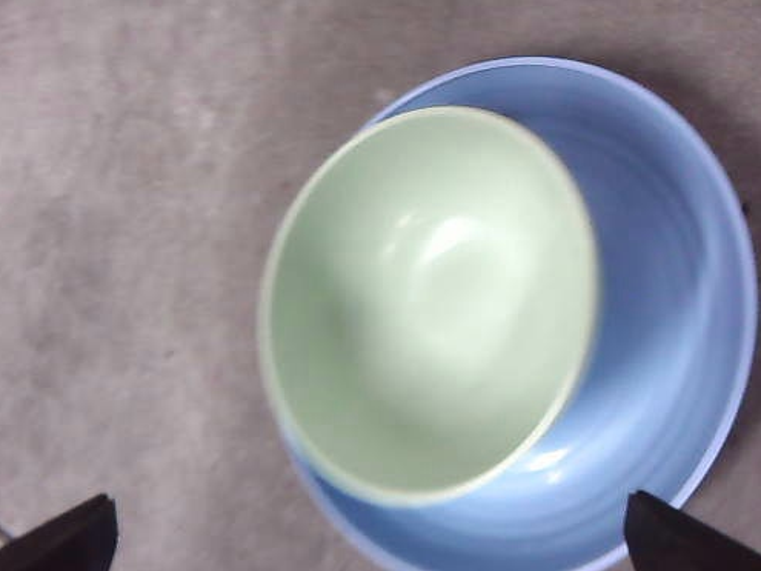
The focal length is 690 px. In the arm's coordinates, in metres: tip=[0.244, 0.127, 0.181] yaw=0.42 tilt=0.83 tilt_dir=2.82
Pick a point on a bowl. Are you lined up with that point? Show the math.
Bowl: at (428, 302)
Where the gripper would land if lowered straight down: (654, 489)
Gap right in the image ≈ -0.085 m
Gap up in the image ≈ 0.076 m
Image right, in the arm's axes = (cos(yaw), sin(yaw)) = (cos(0.42), sin(0.42)) = (0.913, 0.408)
Image up, in the arm's axes = (-sin(yaw), cos(yaw)) = (-0.408, 0.913)
Move = gap right × image right + gap up × image up = -0.085 × (0.913, 0.408) + 0.076 × (-0.408, 0.913) = (-0.109, 0.035) m
New position = tip + move = (0.244, 0.127) + (-0.109, 0.035) = (0.135, 0.162) m
Distance to move = √((-0.109)² + 0.035²) = 0.114 m
Lined up (within 0.02 m)? 0.114 ≥ 0.02, so no
